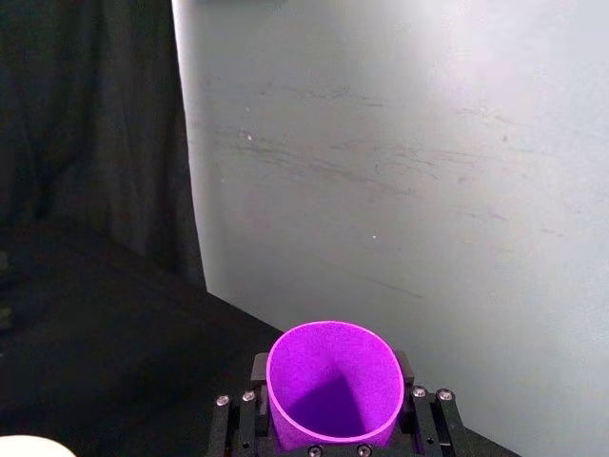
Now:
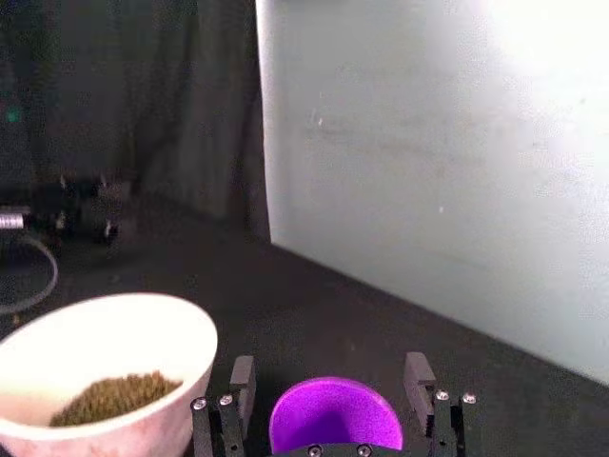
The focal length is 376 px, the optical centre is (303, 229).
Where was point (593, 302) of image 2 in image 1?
[515, 334]
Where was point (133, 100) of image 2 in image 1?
[28, 115]
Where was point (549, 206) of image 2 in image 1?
[476, 240]
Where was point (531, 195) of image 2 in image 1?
[459, 229]
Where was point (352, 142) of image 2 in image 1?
[283, 162]
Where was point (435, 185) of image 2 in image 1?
[367, 212]
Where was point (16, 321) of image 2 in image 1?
out of view
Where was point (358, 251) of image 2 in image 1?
[292, 275]
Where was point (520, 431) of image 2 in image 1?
out of view
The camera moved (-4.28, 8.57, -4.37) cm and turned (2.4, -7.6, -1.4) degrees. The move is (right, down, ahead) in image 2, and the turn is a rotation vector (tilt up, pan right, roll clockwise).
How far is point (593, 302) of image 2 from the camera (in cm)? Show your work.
Match in image 1: (515, 334)
Lens distortion: small
With the camera's turn undone = (515, 334) rotated by (-2.4, 7.6, 1.4) degrees = (587, 368)
Shift in y = 368 - 302 = 66 px
Pixels from centre = 368 - 229 = 139 px
Depth = (focal length * move down - pixels from centre * move ahead) / shift = (376 * 8.57 - 139 * (-4.37)) / 66 = (3222.32 - (-607.43)) / 66 = 3829.75 / 66 = 58.0 cm
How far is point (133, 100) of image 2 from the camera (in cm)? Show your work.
Match in image 1: (28, 115)
Lens distortion: small
With the camera's turn undone = (28, 115) rotated by (-2.4, 7.6, 1.4) degrees = (103, 135)
Shift in y = 135 - 100 = 35 px
Pixels from centre = 135 - 229 = -94 px
Depth = (focal length * move down - pixels from centre * move ahead) / shift = (376 * 8.57 - (-94) * (-4.37)) / 35 = (3222.32 - 410.78) / 35 = 2811.54 / 35 = 80.3 cm
